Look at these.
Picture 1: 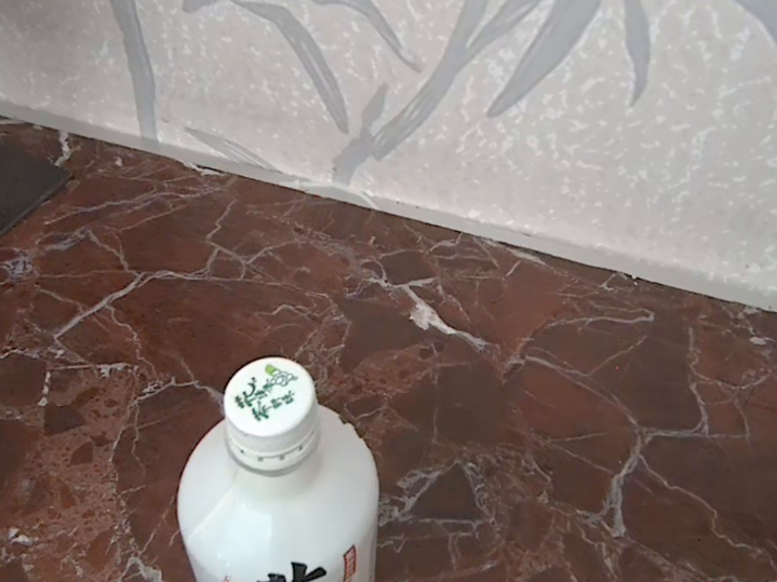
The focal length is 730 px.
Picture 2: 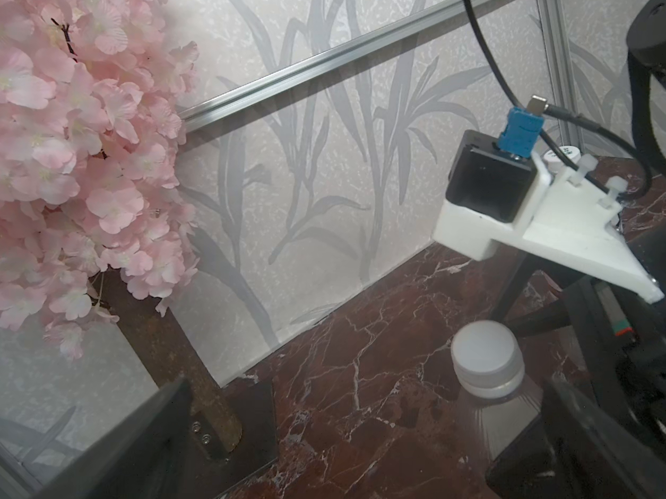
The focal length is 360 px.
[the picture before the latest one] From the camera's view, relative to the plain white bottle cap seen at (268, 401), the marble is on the right.
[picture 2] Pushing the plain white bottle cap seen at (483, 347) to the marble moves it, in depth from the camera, farther
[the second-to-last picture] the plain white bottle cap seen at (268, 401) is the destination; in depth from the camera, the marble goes closer
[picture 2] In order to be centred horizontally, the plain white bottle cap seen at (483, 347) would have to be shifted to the left.
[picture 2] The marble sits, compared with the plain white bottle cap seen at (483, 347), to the left in the photo.
